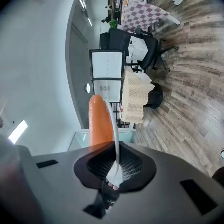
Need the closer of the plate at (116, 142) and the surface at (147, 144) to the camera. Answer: plate at (116, 142)
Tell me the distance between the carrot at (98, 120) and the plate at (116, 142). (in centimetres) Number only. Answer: 5
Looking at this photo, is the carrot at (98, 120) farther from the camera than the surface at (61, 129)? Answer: no
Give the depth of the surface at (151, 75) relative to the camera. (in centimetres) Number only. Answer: 114
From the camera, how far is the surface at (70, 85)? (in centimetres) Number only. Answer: 158
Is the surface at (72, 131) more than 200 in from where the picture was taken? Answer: no
